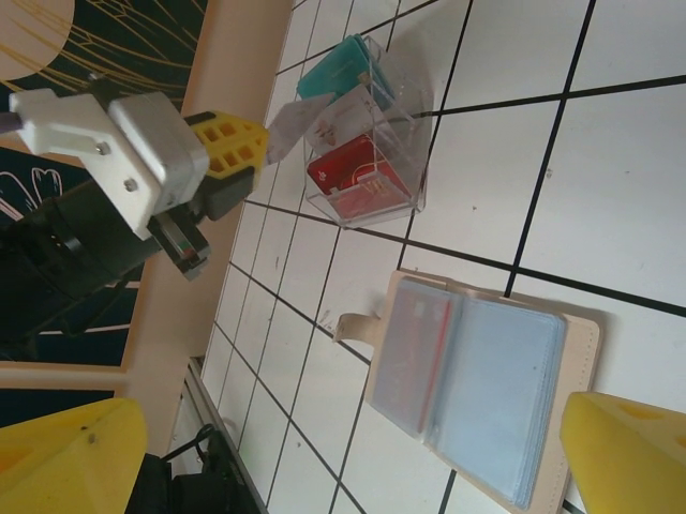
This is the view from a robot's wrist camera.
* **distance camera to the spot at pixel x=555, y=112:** 23.6 cm
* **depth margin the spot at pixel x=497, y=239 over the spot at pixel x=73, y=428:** 17.7 cm
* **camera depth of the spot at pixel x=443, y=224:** 29.3 cm
